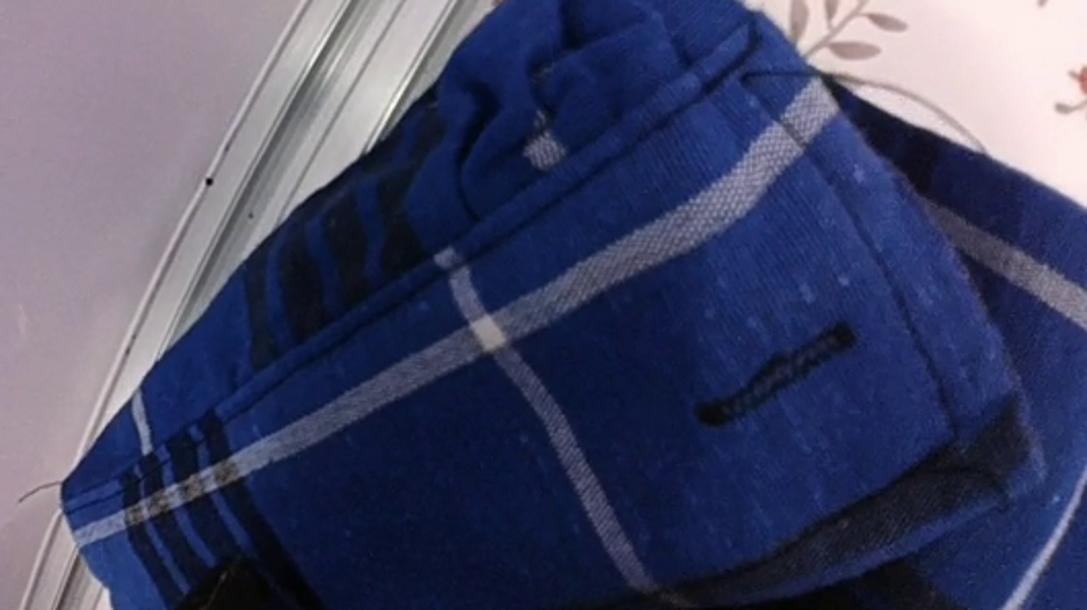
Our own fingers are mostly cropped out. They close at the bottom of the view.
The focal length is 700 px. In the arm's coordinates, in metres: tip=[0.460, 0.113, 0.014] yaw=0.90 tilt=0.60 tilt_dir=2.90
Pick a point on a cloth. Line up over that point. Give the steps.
Cloth: at (658, 329)
Spot straight below the gripper: (445, 591)
Offset right in the image ≈ 0.028 m
Offset up in the image ≈ 0.040 m
Image right, in the arm's axes = (cos(yaw), sin(yaw)) = (cos(0.90), sin(0.90)) = (0.622, 0.783)
Image up, in the arm's axes = (-sin(yaw), cos(yaw)) = (-0.783, 0.622)
Move = offset right * image right + offset up * image up = 0.028 * (0.622, 0.783) + 0.040 * (-0.783, 0.622) = (-0.014, 0.047) m
Goal = tip + move = (0.460, 0.113) + (-0.014, 0.047) = (0.446, 0.160) m
Length of the move = sqrt((-0.014)^2 + 0.047^2) = 0.049 m
Already lined up (within 0.02 m)? 0.049 >= 0.02, so no
